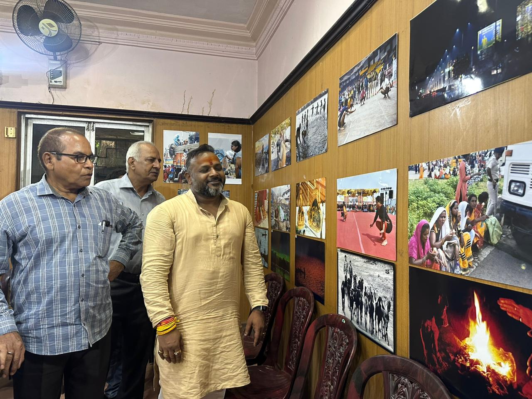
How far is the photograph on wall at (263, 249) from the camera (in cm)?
308.2
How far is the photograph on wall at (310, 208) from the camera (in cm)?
204.7
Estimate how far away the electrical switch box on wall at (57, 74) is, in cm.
318.8
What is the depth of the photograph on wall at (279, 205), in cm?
260.0
